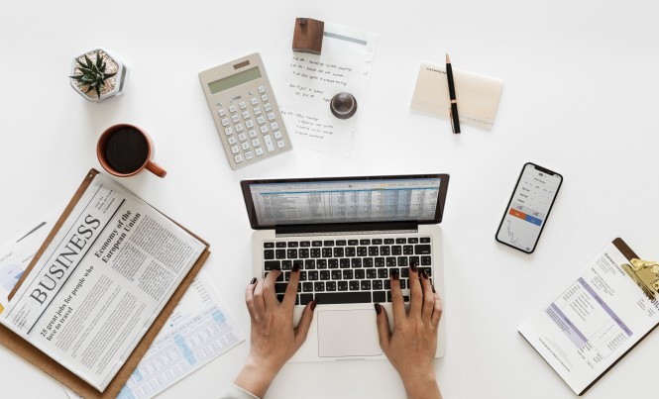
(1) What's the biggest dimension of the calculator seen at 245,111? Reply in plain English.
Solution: Around 16.9 centimeters long.
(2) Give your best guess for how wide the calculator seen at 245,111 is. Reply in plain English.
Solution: roughly 10.5 centimeters
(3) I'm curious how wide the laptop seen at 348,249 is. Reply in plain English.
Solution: Around 31.1 centimeters across.
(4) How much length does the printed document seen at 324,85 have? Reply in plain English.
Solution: I'd put the printed document seen at 324,85 at 20.9 centimeters.
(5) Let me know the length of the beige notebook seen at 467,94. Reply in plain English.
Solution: About 13.8 centimeters, I think.
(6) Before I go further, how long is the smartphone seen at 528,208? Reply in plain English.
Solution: Somewhere around 14.3 centimeters.
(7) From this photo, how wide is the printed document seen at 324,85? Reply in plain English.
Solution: Close to 13.8 centimeters.
